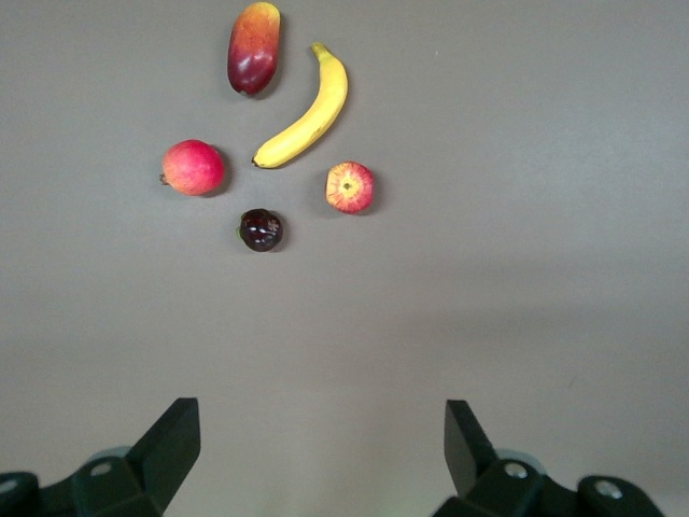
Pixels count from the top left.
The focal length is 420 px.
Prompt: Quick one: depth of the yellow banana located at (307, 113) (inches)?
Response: Around 22 inches.

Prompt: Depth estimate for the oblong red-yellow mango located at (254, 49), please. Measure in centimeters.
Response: Roughly 54 centimeters.

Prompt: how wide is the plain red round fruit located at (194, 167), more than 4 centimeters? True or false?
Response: true

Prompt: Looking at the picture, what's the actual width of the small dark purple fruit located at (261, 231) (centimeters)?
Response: Somewhere near 6 centimeters.

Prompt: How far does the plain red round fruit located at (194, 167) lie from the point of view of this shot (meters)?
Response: The plain red round fruit located at (194, 167) sits about 0.55 meters away.

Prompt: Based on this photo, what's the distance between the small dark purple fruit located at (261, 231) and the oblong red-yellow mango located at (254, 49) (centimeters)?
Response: About 24 centimeters, straight-line.

